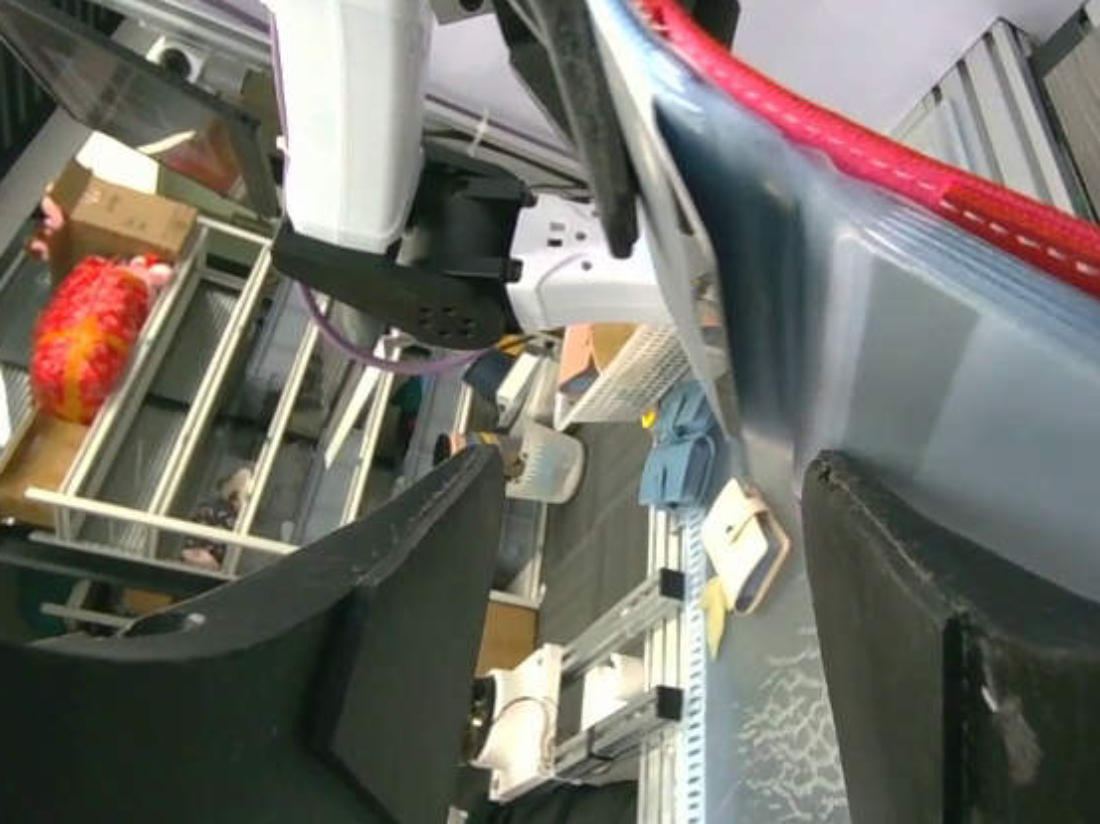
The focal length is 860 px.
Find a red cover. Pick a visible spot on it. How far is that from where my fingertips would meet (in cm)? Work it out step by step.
Where the fingertips would meet: pixel (646, 463), depth ≈ 14.9 cm
Red cover: pixel (92, 319), depth ≈ 356.3 cm
Ahead = object depth − fingertip depth = 356.3 − 14.9 = 341.4 cm
Right of the fingertips ≈ -238.4 cm
Down from the fingertips ≈ -18.3 cm
Straight-line distance = √(ahead² + right² + down²) = √(341.4² + (-238.4)² + (-18.3)²) = 416.8 cm
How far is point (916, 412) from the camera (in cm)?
10.5
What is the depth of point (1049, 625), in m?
0.071
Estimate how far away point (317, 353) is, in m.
3.967
